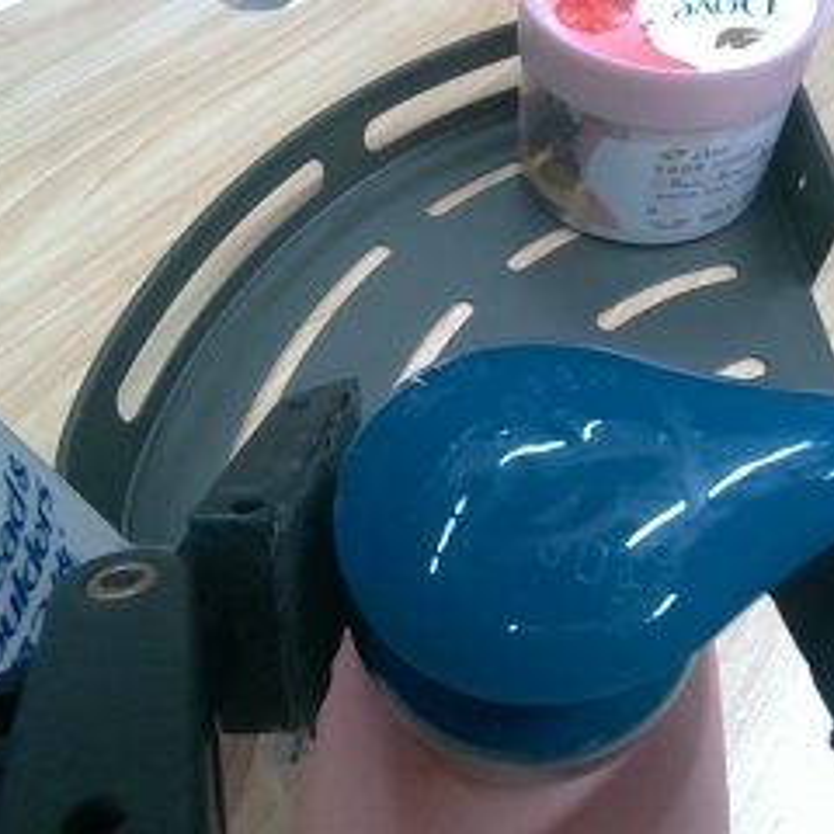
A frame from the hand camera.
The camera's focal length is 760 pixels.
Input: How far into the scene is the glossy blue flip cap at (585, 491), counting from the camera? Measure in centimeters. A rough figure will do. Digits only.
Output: 7
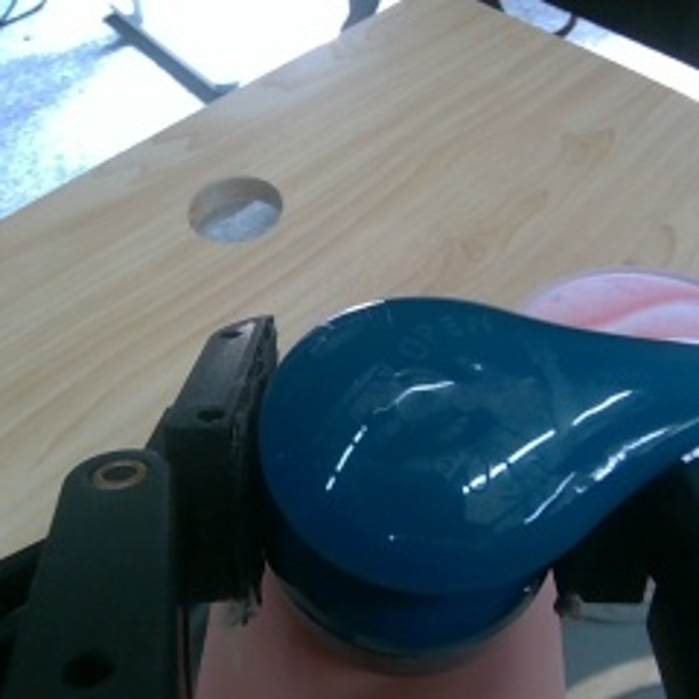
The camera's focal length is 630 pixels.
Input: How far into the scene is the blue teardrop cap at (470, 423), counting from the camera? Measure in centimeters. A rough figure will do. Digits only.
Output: 7
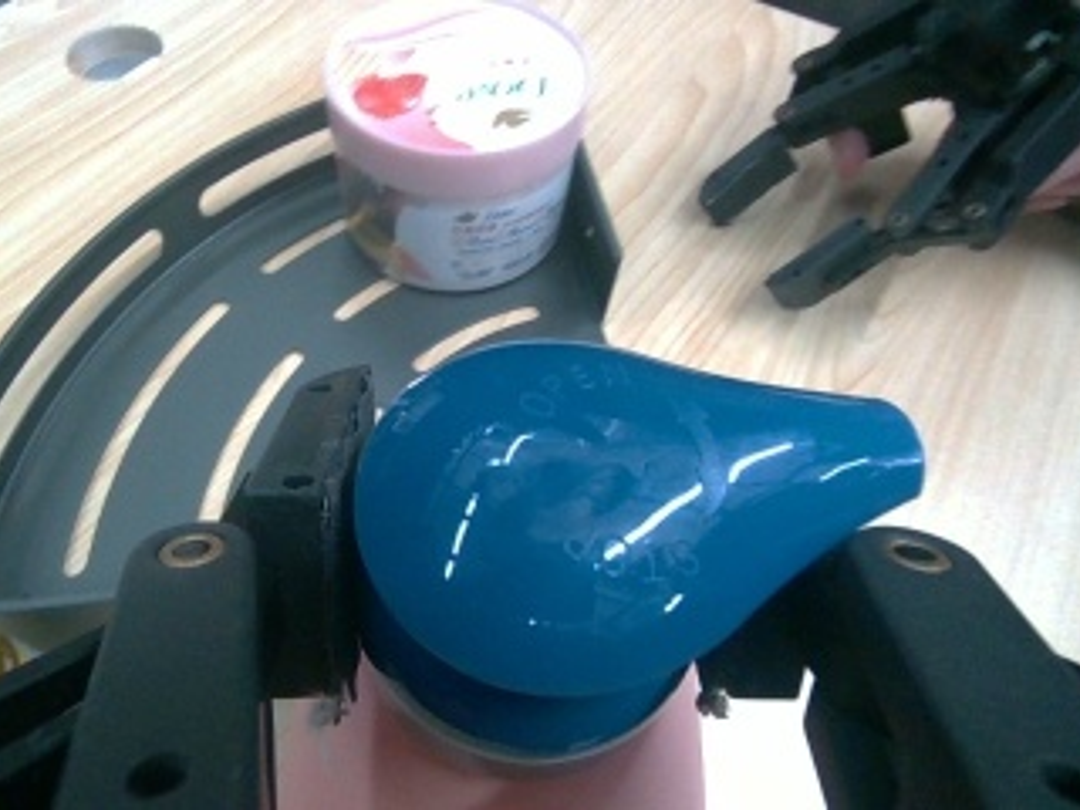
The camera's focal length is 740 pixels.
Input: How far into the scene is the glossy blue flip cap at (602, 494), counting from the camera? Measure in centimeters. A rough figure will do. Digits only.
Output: 7
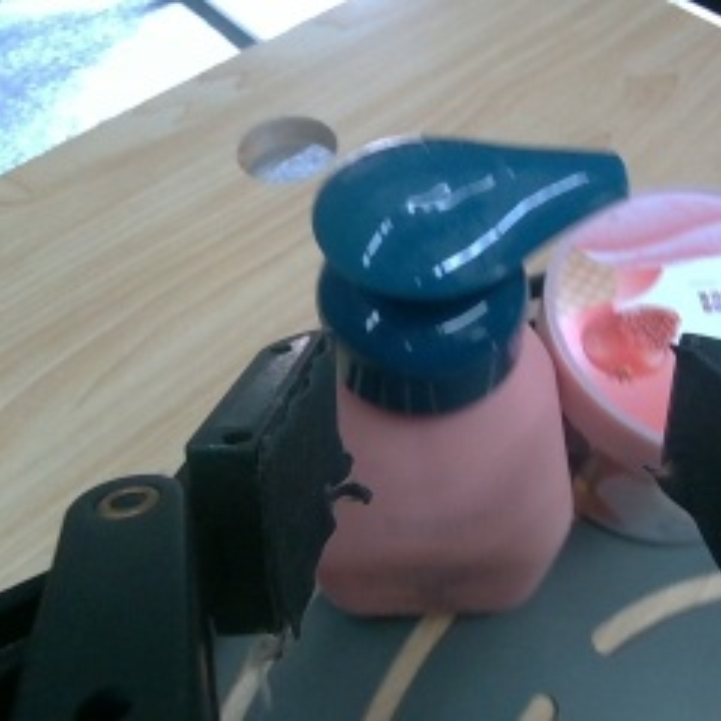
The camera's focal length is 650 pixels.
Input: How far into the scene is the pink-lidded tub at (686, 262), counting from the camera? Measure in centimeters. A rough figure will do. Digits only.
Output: 19
